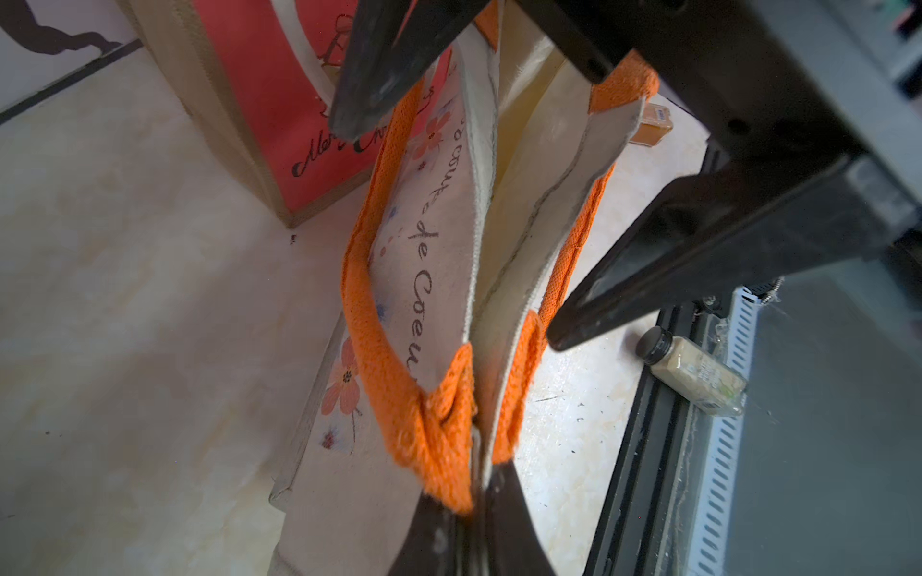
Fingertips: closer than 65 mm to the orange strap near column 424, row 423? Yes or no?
Yes
